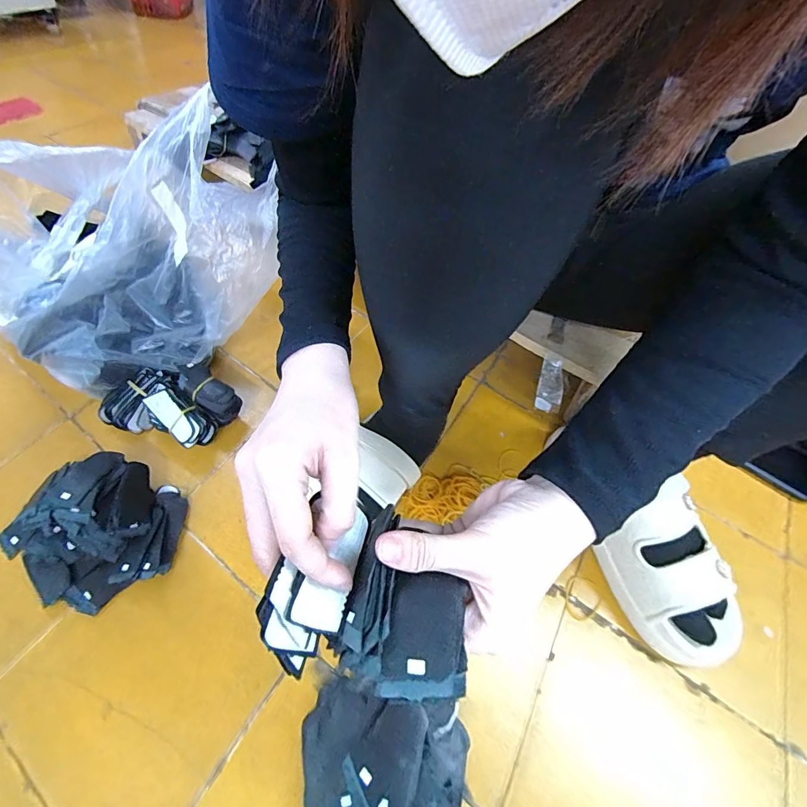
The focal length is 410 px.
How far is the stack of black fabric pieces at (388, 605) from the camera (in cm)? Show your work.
Edges: (390, 507), (390, 699)
Real size ~ 10.1 cm
Size in the image = 699 - 507 = 192 px
Depth = focal length * real size / size in the image = 410 * 10.1 / 192 = 21.6 cm
